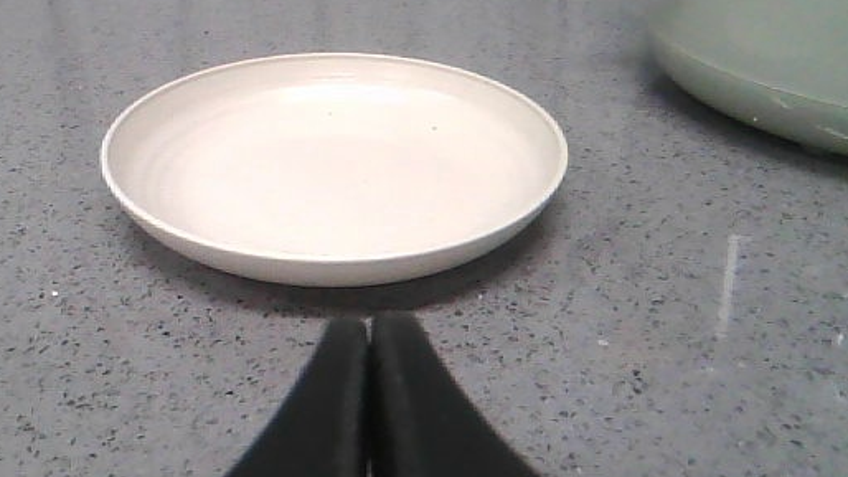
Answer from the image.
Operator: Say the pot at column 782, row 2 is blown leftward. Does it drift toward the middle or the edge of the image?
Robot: the middle
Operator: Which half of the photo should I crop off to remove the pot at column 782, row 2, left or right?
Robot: right
